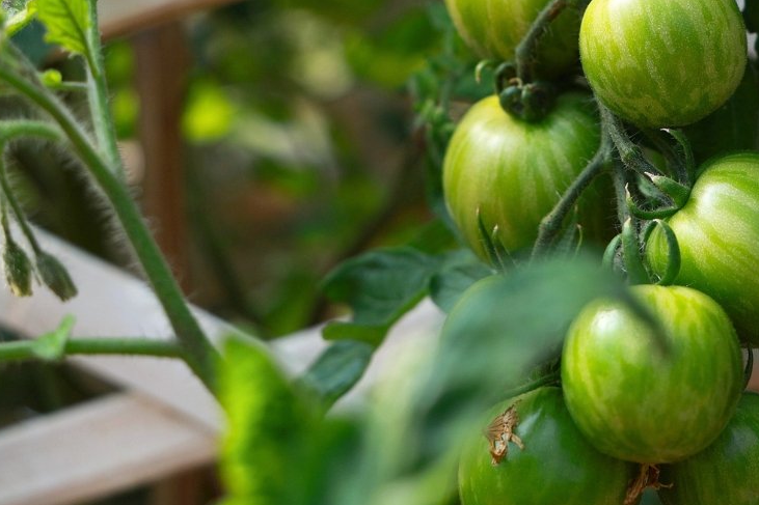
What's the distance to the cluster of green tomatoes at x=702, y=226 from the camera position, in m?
It's about 0.50 m away.
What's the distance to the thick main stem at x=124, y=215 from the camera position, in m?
It's about 0.49 m away.
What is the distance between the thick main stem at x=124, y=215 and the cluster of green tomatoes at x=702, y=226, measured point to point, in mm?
I'd say 144 mm.
